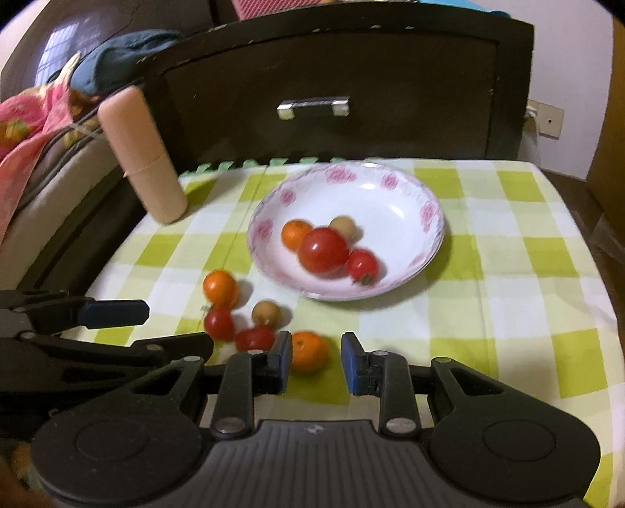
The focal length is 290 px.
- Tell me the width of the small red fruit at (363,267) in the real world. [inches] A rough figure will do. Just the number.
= 1
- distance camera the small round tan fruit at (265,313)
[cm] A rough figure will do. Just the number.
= 22
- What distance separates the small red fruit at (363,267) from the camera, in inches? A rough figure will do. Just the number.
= 9
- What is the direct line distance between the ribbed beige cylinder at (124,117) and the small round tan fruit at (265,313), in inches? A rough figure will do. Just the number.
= 10
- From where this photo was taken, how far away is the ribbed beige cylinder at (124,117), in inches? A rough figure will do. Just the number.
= 9
